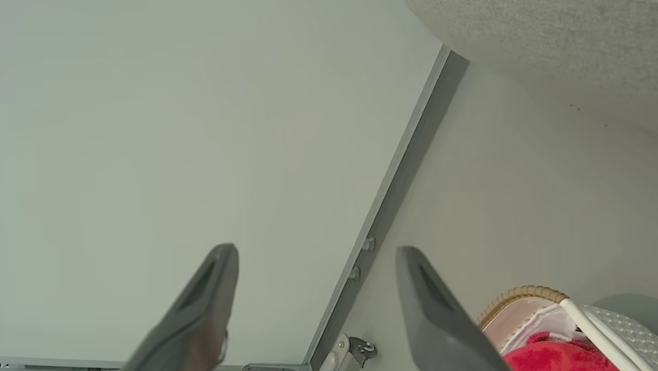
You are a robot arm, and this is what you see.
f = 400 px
The distance between the lens and the spot at <352, 225> is 36 inches.
The distance from the camera to the spot at <480, 145> is 29 inches.
The camera is separated from the spot at <372, 365> by 36 inches.
The spot at <322, 307> lies at roughly 40 inches from the camera.
The 3D distance between the spot at <62, 231> and the spot at <322, 307> comes to 24 inches.
The distance from the camera to the spot at <198, 340> is 3 inches.
The range from the camera to the spot at <505, 248> is 25 inches.
